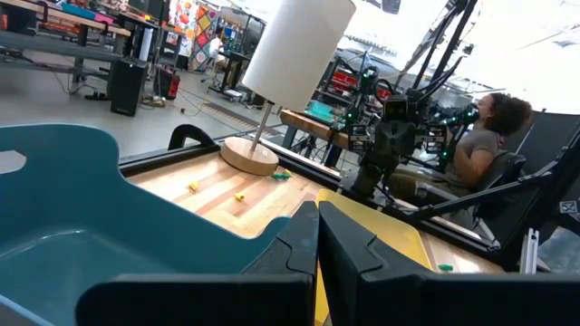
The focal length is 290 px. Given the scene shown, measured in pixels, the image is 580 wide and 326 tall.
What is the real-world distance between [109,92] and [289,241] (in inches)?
159.17

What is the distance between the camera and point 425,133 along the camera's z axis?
0.57 metres

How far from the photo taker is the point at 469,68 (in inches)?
184.11

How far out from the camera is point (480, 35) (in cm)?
449.0

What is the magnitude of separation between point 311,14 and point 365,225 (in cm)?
41.2

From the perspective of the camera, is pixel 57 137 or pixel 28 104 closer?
pixel 57 137

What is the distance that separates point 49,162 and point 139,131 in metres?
3.12

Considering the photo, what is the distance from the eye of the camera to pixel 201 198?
0.49m

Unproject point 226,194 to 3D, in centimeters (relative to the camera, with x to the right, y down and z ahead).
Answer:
(-12.0, 5.3, 53.6)

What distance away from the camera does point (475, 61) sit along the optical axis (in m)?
4.63

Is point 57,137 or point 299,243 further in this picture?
point 57,137

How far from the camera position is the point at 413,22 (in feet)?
15.35

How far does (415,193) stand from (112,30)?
375.9 centimetres

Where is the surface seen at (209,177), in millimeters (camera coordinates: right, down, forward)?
(-162, 25, 578)

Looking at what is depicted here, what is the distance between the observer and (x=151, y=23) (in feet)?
12.99

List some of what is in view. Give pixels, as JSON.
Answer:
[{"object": "person", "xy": [479, 136]}]

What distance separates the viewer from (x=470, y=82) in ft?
15.55

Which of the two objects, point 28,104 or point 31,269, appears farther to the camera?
point 28,104
